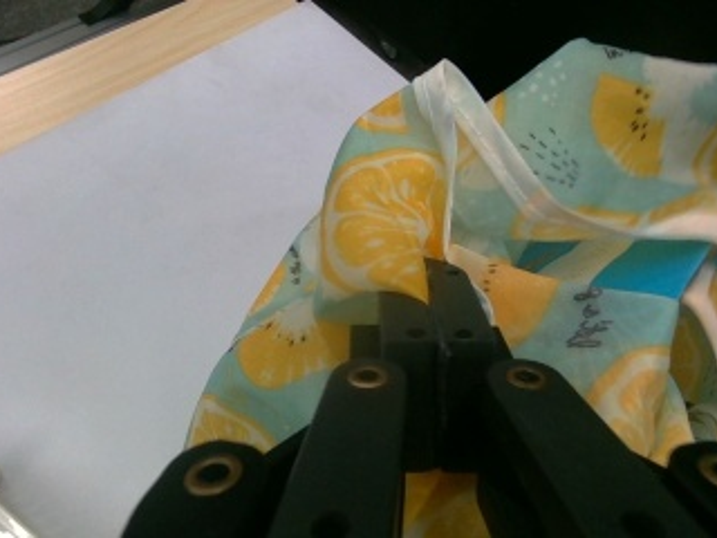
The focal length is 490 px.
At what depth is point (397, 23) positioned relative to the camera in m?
1.309

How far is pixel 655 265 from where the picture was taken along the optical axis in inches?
4.49

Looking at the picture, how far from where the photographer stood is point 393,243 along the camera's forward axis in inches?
3.91

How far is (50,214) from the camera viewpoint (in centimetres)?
31.3

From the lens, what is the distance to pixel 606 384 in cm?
8.5

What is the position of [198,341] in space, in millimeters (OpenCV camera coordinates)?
(-100, 46, 307)

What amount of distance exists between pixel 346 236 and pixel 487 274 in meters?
0.031

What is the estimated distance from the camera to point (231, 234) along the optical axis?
1.129 ft

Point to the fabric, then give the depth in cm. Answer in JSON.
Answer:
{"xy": [390, 225], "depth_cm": 10.1}

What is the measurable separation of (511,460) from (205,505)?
3.7cm

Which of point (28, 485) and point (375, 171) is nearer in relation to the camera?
point (375, 171)

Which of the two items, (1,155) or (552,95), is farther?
(1,155)

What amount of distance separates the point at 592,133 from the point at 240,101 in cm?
33.8

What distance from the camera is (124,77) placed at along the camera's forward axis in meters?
0.383

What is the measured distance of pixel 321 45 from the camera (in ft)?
1.474

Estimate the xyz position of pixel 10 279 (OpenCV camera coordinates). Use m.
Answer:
(-0.205, 0.006, 0.290)

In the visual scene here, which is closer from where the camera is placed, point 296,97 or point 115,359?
point 115,359
